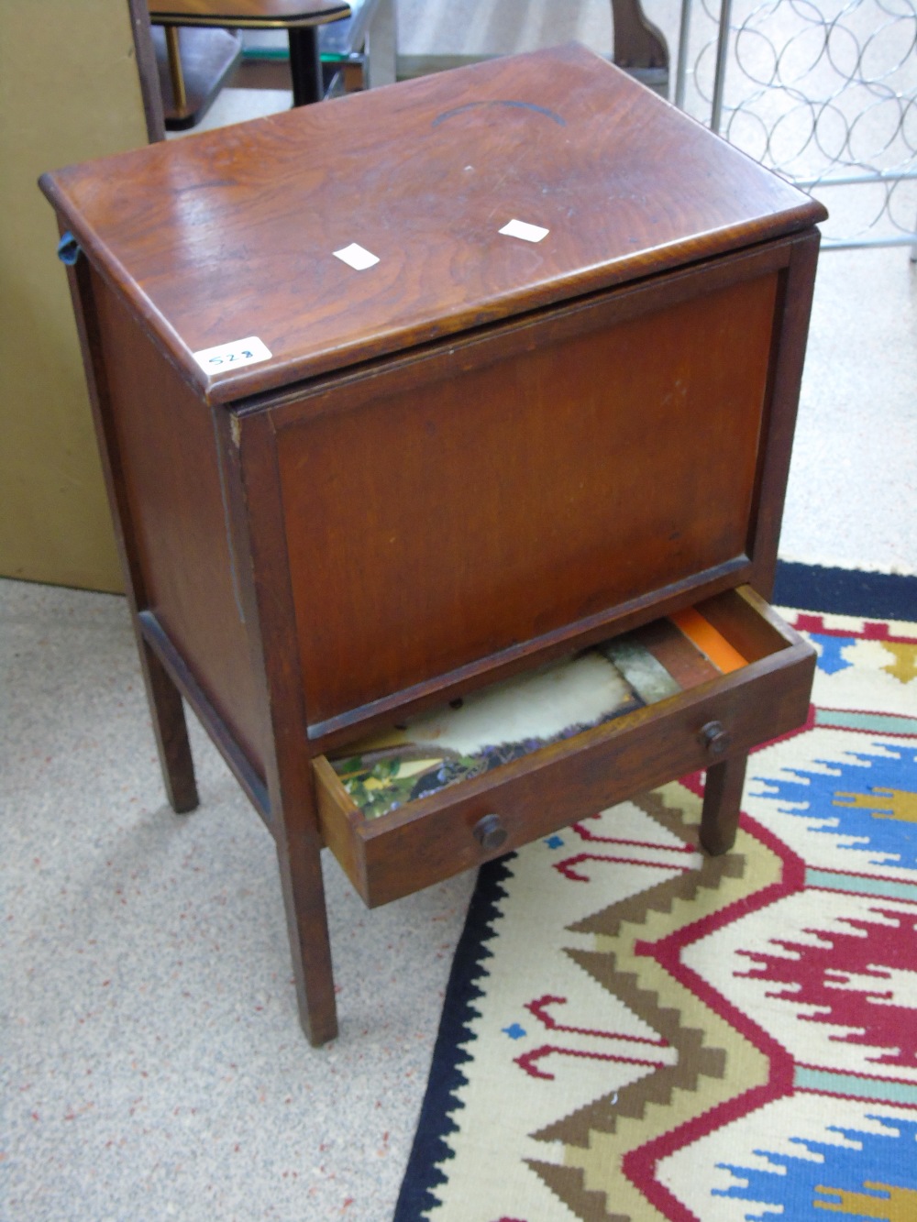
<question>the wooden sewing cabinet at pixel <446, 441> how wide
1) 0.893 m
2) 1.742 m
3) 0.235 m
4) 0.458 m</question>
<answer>4)</answer>
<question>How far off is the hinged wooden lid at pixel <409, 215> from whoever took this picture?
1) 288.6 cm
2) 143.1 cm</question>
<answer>2)</answer>
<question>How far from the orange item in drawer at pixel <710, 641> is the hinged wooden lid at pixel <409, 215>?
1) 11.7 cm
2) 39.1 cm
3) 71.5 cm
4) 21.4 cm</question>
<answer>2)</answer>
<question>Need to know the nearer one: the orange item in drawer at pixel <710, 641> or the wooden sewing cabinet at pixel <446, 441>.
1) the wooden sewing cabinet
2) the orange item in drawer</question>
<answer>1)</answer>
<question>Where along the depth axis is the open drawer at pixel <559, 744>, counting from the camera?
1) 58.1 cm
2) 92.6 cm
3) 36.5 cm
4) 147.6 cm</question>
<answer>4)</answer>
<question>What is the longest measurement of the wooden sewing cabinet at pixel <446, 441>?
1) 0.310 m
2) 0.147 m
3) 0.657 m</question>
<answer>3)</answer>
